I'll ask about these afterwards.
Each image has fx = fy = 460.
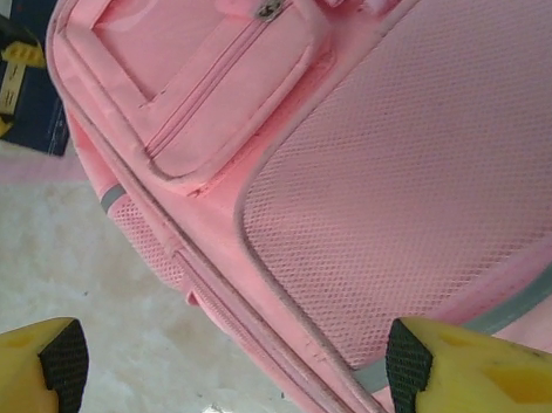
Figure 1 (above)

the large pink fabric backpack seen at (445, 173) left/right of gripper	right
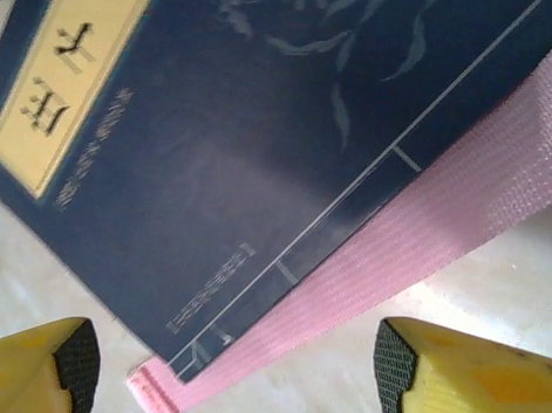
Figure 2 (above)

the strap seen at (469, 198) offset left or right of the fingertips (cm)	6.1 right
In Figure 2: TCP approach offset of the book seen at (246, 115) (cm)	5.8
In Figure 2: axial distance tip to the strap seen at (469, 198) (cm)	3.5
